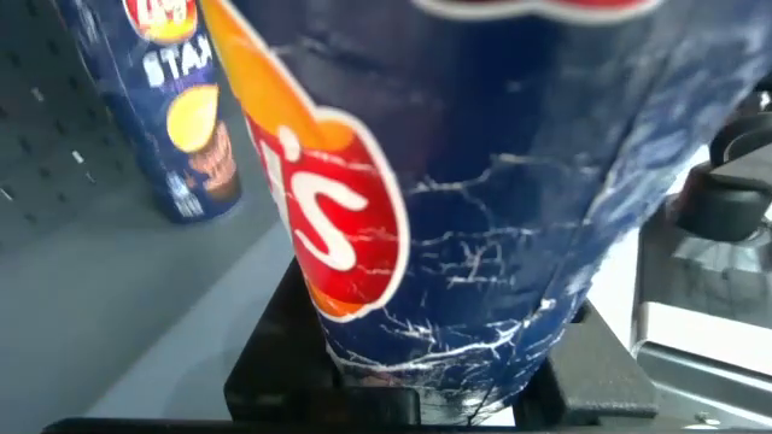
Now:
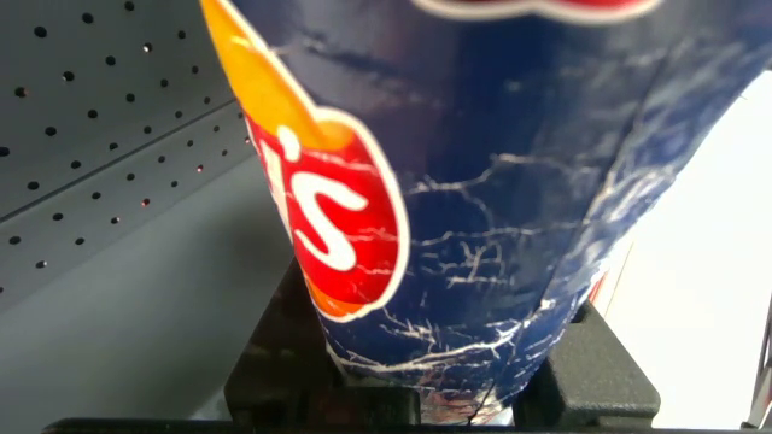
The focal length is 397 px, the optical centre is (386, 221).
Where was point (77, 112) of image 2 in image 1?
out of view
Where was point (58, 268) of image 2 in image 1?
out of view
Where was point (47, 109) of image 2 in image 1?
out of view
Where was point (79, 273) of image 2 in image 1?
out of view
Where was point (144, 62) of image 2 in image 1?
out of view
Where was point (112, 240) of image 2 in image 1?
out of view
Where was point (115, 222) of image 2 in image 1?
out of view
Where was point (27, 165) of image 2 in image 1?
out of view
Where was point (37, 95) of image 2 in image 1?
out of view
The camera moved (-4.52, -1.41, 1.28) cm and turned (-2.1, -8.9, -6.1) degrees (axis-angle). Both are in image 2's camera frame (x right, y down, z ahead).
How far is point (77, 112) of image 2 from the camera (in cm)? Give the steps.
Same point in image 1: out of view, so can't triangulate
Estimated depth ~ 23.9 cm
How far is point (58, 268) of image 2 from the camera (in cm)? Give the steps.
Same point in image 1: out of view, so can't triangulate
Estimated depth ~ 26.3 cm
